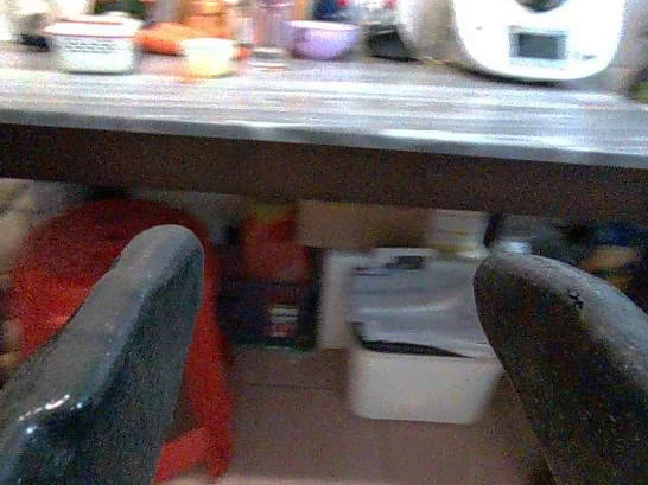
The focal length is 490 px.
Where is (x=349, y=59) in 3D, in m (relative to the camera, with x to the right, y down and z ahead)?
(0.050, -0.362, 0.941)

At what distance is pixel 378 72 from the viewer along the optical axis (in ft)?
2.75

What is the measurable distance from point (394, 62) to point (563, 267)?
964mm

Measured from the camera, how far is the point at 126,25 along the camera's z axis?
27.57 inches

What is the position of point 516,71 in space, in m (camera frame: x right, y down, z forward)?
(0.334, -0.297, 0.828)

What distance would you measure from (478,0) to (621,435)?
944mm

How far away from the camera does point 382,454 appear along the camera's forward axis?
3.243ft

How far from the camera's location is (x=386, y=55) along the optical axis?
98.4 centimetres

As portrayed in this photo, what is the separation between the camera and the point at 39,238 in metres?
0.77

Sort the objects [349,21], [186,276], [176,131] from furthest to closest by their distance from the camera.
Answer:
[349,21]
[176,131]
[186,276]

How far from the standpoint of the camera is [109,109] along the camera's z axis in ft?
1.66

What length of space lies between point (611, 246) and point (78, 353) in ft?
3.47

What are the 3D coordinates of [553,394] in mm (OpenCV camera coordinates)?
(37, 25, 79)

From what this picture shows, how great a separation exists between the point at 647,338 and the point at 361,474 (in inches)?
38.75

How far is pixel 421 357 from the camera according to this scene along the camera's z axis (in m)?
0.94

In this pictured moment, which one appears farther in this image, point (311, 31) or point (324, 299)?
point (324, 299)

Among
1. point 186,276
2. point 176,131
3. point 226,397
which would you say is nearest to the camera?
point 186,276

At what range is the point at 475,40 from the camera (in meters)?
0.84

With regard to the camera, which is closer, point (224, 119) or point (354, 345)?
point (224, 119)

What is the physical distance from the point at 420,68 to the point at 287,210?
41.7 cm

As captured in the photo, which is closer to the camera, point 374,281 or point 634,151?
point 634,151

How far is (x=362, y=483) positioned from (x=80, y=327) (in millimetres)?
982

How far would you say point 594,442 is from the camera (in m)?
0.07
